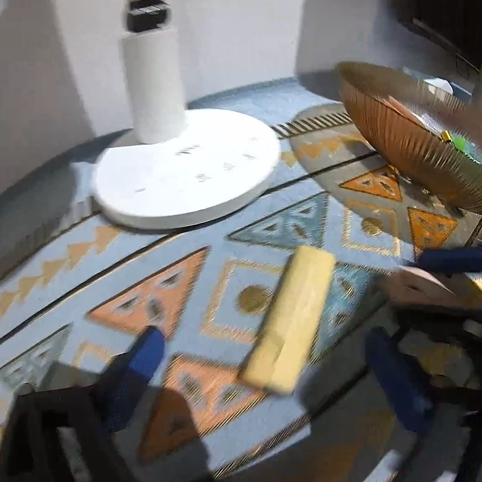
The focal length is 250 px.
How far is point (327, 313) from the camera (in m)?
0.128
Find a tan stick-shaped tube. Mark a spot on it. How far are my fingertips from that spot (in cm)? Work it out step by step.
Where the fingertips would meet: at (262, 321), depth ~ 13.1 cm
Tan stick-shaped tube: at (280, 355), depth ~ 10.4 cm
Ahead = object depth - fingertip depth = 10.4 - 13.1 = -2.7 cm
Right of the fingertips ~ 0.8 cm
Down from the fingertips ~ 0.9 cm
Total distance = sqrt(ahead**2 + right**2 + down**2) = sqrt((-2.7)**2 + 0.8**2 + 0.9**2) = 3.0 cm
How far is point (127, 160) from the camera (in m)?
0.173
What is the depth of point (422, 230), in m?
0.168
